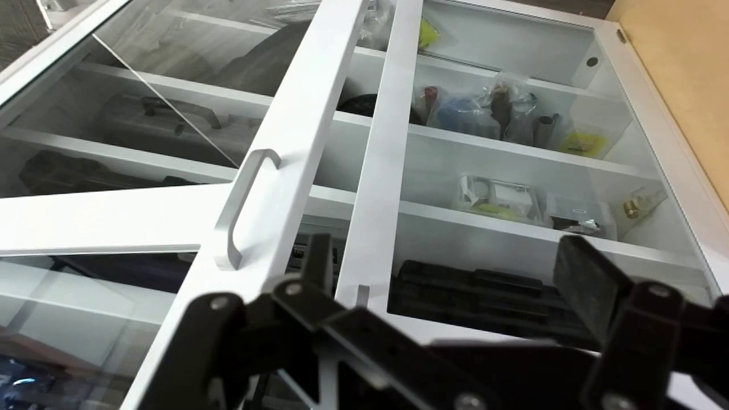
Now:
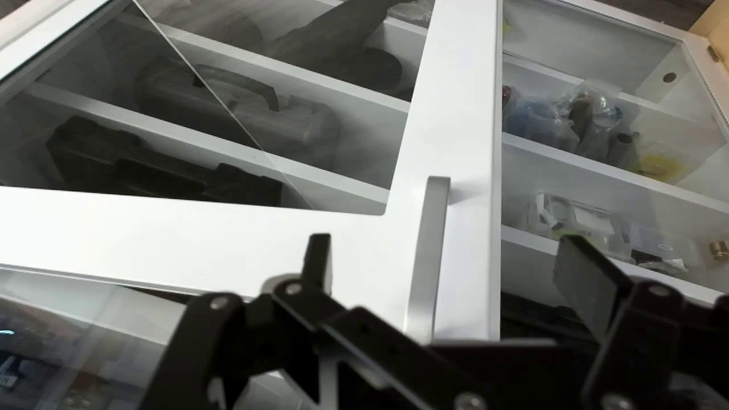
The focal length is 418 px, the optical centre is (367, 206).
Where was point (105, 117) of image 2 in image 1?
[68, 149]
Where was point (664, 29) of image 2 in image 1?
[578, 20]
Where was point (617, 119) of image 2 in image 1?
[533, 104]
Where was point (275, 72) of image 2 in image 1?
[214, 96]
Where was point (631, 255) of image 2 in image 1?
[551, 221]
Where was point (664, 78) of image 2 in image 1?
[587, 63]
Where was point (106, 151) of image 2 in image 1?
[69, 175]
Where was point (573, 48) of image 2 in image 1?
[501, 46]
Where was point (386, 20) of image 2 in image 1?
hidden
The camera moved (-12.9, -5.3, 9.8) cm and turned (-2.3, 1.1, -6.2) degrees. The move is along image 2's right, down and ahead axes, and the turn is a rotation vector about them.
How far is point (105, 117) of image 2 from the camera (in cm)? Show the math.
Same point in image 1: (68, 149)
Lens distortion: small
Without the rotation = (68, 149) rotated by (2.3, -1.1, 6.2) degrees = (62, 98)
Shift in x = 62 - 105 = -43 px
Pixels from centre = 62 - 367 = -305 px
Depth = (focal length · move right - pixels from centre · move ahead) / shift = (418 · (-12.9) - (-305) · 9.8) / (-43) = (-5392.2 - (-2989)) / (-43) = -2403.2 / (-43) = 55.9 cm
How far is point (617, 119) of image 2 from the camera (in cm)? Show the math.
Same point in image 1: (533, 104)
Lens distortion: small
Without the rotation = (533, 104) rotated by (2.3, -1.1, 6.2) degrees = (536, 105)
Shift in x = 536 - 617 = -81 px
Pixels from centre = 536 - 367 = 169 px
Depth = (focal length · move right - pixels from centre · move ahead) / shift = (418 · (-12.9) - 169 · 9.8) / (-81) = (-5392.2 - 1656.2) / (-81) = -7048.4 / (-81) = 87.0 cm
